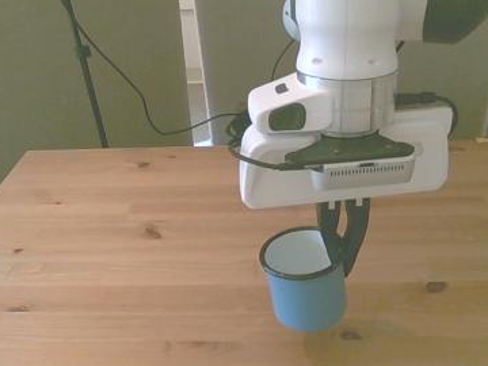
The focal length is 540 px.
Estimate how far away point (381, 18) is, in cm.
41.1
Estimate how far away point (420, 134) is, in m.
0.483
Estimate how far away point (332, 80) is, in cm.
43.1
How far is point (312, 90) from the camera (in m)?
0.441
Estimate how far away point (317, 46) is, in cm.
43.1
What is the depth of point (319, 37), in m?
0.426
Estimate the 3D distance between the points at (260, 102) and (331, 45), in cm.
7.6
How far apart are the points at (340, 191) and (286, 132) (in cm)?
8.4
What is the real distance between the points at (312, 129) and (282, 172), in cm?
5.3
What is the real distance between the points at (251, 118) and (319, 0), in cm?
10.9
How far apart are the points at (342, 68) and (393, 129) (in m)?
0.086
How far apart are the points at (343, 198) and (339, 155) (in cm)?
5.9
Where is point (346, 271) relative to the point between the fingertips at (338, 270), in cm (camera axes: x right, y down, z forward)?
0.7, -0.1, -1.2
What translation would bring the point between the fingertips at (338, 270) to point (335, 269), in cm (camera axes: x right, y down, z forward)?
-0.5, -0.4, -1.5
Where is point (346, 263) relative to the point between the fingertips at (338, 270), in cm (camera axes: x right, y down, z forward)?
0.6, -0.9, -1.6
